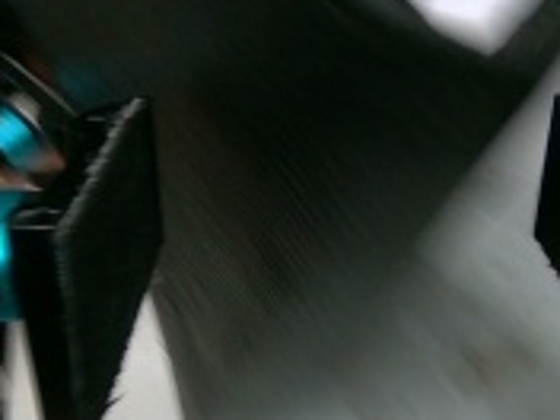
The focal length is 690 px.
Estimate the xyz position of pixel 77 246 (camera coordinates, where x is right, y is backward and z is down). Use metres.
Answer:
(-0.022, -0.077, 0.004)

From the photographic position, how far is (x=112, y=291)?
0.09 metres

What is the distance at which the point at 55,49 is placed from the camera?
17.5cm

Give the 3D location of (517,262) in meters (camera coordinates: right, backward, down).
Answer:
(0.065, -0.190, 0.014)

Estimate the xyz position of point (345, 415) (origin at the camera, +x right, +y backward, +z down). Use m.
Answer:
(0.018, -0.193, 0.057)

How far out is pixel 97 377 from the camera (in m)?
0.08

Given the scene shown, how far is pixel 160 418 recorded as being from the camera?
242mm

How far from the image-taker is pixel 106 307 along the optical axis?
8.6cm

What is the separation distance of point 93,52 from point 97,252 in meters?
0.09

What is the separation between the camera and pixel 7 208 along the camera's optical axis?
8.3cm

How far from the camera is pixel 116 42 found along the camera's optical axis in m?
0.15

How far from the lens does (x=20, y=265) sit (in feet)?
0.24

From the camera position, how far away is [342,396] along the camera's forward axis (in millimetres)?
198
